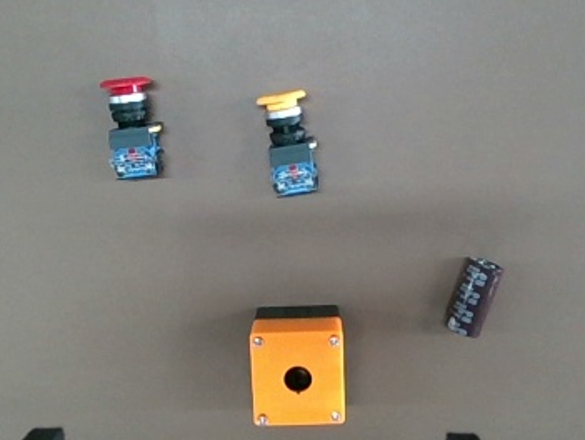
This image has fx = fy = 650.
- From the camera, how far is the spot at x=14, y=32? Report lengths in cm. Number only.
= 51.3
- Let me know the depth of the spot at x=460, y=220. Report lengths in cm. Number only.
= 53.5
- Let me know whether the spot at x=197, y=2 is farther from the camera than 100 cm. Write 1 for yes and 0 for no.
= 0
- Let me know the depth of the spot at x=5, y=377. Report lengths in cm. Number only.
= 57.5
